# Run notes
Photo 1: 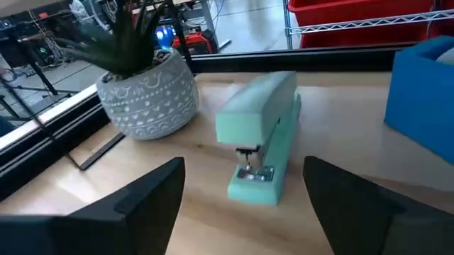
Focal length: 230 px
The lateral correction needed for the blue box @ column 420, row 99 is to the right.
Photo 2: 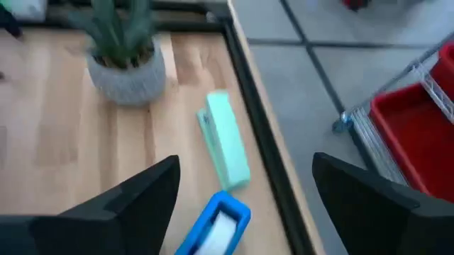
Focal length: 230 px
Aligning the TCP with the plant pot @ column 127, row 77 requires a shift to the left.
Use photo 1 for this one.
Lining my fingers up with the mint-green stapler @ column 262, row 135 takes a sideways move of 0.009m to the right.
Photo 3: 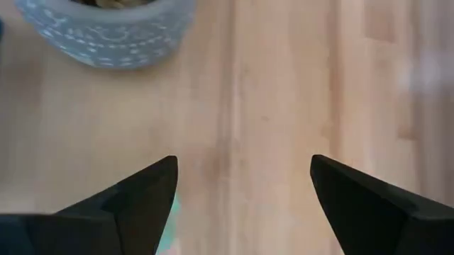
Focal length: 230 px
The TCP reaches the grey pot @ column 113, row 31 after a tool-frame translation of 0.063m to the left, 0.060m up and 0.019m forward.
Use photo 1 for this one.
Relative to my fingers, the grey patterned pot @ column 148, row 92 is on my left.
